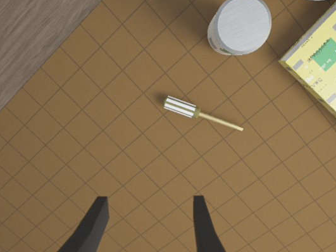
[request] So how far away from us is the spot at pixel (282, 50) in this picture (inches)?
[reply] About 15.8 inches.
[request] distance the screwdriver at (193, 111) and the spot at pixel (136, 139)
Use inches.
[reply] About 4.7 inches apart.
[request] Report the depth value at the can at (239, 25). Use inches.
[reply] Its depth is about 11.2 inches.
